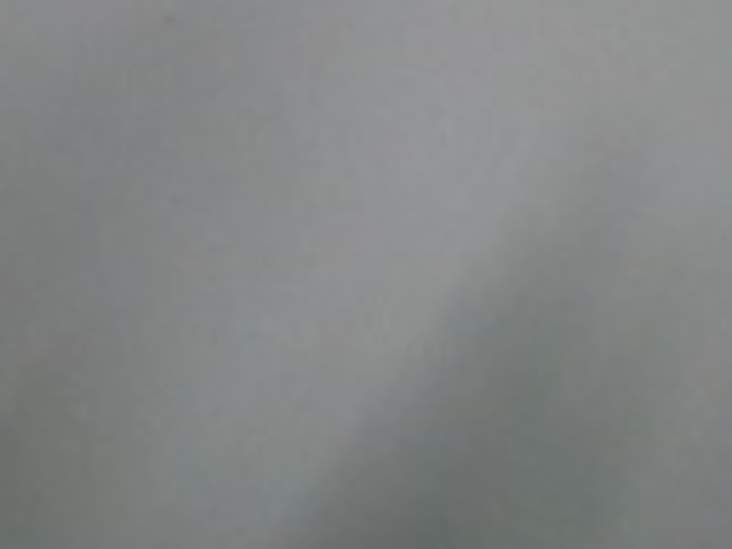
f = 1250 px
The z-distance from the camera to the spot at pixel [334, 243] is 14.9 centimetres.
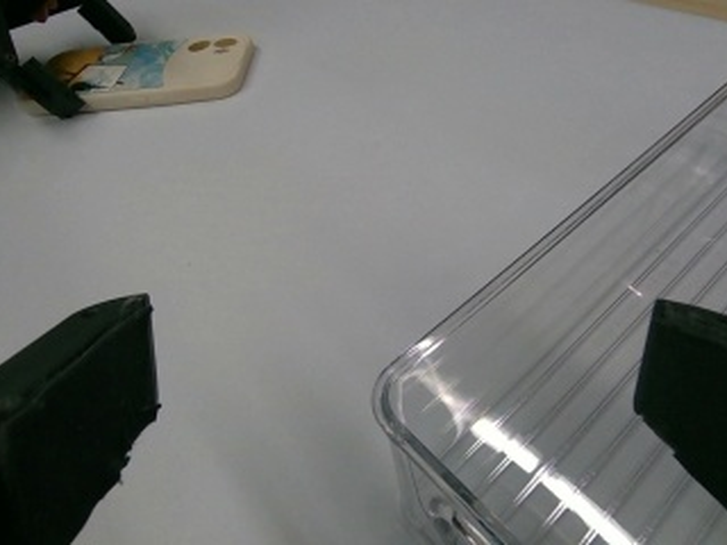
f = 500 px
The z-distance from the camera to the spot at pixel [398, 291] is 21.6 centimetres.
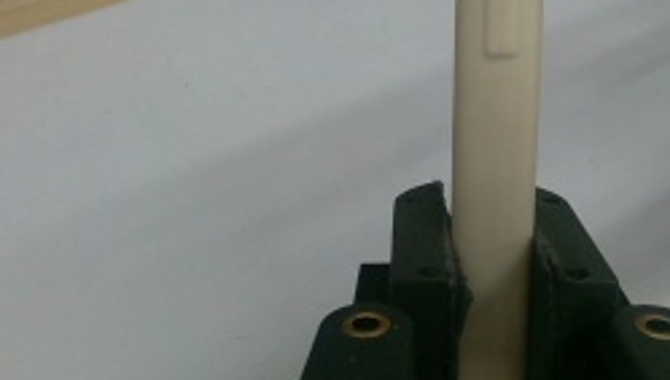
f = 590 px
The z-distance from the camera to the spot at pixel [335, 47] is 31.3 centimetres.
